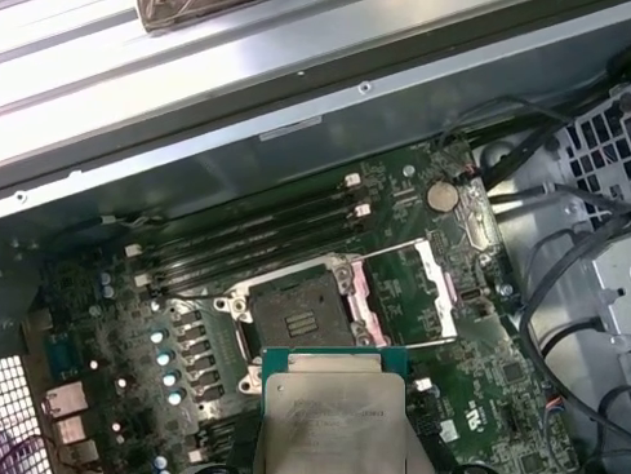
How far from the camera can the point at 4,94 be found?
37.5 centimetres

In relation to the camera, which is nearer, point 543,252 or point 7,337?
point 7,337

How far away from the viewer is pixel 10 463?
0.260 metres

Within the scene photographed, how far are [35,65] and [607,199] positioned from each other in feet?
1.344

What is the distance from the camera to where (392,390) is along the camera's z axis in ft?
0.514

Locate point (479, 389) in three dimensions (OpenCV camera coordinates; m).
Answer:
(0.106, 0.099, 0.332)

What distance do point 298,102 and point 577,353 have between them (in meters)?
0.271

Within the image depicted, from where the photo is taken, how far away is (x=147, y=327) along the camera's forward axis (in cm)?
33.4

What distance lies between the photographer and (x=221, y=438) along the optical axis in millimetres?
325

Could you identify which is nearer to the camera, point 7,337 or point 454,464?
point 454,464

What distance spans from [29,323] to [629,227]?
0.354 m

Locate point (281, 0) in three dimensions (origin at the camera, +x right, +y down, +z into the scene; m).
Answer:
(-0.025, -0.175, 0.379)

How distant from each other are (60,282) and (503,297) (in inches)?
11.57

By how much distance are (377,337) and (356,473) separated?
0.559 ft

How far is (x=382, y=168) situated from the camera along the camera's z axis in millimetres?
344

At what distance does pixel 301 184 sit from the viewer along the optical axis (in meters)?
0.341

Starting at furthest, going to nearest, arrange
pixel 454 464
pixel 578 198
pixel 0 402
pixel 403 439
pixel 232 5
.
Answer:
pixel 232 5, pixel 578 198, pixel 0 402, pixel 403 439, pixel 454 464

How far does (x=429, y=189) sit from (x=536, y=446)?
18.0 centimetres

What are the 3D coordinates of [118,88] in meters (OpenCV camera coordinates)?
(-0.146, -0.110, 0.376)

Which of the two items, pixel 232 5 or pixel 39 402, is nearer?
pixel 39 402

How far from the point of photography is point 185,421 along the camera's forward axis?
12.97 inches

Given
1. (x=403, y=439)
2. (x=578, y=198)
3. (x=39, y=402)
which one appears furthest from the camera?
(x=578, y=198)

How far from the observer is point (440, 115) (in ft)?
0.984
